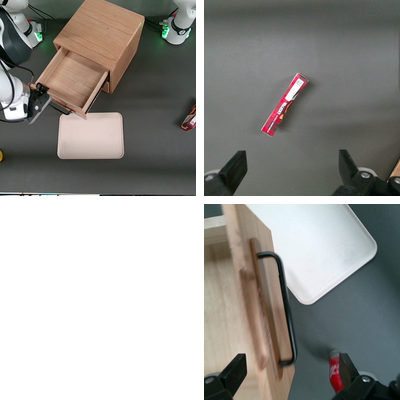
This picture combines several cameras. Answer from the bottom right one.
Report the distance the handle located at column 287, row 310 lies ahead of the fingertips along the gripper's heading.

0.073 m.

